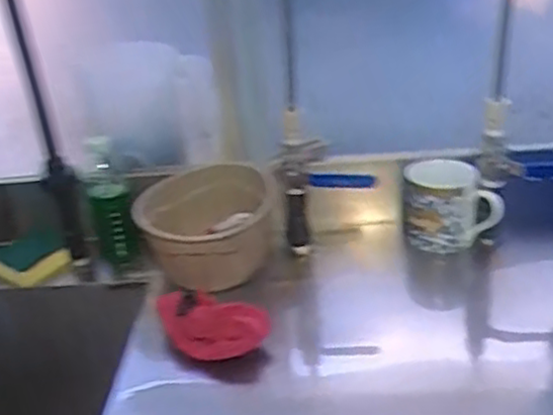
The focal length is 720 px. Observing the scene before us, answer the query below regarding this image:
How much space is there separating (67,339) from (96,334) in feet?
0.144

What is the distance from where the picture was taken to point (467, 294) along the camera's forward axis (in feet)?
3.430

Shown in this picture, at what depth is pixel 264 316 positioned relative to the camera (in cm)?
84.3

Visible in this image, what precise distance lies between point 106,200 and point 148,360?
0.900 ft

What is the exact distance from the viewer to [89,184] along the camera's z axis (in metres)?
1.050

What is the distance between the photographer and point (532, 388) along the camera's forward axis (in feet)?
2.525

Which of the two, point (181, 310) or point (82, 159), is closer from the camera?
point (181, 310)

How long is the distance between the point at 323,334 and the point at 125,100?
0.480 meters

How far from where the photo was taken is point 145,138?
3.969ft

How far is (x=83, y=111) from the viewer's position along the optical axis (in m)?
1.128

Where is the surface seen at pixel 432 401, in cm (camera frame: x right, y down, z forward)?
(16.2, 20.1, 75.0)

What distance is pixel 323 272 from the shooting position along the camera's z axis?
104.0 centimetres

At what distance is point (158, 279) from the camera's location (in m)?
0.997

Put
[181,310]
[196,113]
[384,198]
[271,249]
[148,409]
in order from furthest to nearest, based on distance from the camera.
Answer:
1. [196,113]
2. [384,198]
3. [271,249]
4. [181,310]
5. [148,409]

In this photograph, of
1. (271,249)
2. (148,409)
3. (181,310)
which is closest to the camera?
(148,409)

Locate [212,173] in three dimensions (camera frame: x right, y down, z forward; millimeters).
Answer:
(-90, -49, 1012)

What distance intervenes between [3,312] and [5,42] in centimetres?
38.8

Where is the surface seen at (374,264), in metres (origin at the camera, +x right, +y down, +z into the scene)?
(0.146, 0.084, 1.075)

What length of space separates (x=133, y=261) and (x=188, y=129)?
280mm

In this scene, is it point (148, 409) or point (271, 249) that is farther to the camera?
point (271, 249)

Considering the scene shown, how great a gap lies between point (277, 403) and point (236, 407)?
45mm

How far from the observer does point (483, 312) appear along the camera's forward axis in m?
1.068
